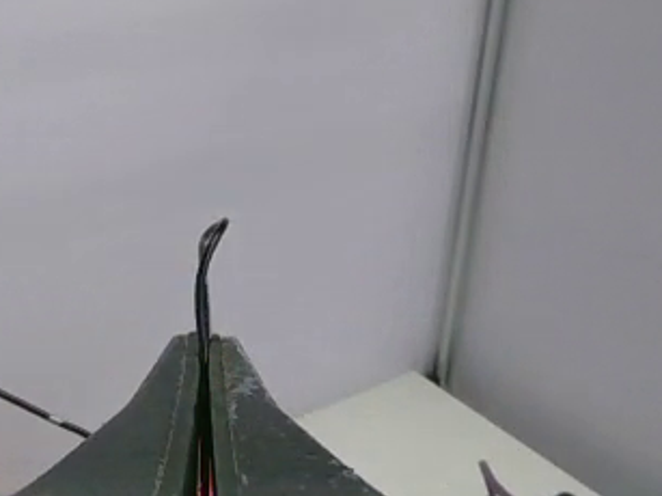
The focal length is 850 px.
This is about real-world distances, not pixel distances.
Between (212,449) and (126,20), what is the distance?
75.5 centimetres

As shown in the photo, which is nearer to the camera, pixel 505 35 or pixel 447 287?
pixel 505 35

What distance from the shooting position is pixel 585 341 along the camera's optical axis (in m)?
1.122

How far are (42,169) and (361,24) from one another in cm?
40.9

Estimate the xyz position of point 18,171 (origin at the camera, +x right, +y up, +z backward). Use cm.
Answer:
(-29.5, 7.3, -77.0)

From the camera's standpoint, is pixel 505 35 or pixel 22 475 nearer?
pixel 22 475

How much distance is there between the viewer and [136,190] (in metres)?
0.867

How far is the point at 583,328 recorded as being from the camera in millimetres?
1122

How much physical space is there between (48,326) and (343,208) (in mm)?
403

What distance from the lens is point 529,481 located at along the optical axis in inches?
42.94

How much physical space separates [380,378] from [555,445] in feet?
0.827

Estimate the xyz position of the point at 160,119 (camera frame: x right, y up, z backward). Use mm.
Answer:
(-175, 131, -854)

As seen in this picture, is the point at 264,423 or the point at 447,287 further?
the point at 447,287

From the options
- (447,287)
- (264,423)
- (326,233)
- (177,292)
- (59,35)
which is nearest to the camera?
(264,423)

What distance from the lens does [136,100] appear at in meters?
0.828

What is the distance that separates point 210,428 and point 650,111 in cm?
98.1

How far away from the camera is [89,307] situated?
0.882 m

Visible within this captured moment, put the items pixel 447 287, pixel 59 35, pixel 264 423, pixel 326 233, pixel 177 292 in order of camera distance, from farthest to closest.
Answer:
pixel 447 287 → pixel 326 233 → pixel 177 292 → pixel 59 35 → pixel 264 423

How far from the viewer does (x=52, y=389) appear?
0.890 meters

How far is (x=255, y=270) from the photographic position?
102.1 cm

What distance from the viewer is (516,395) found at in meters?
1.229

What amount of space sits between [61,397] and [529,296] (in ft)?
2.067

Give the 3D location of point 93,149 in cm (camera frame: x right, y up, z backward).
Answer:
(-23.5, 9.7, -81.7)
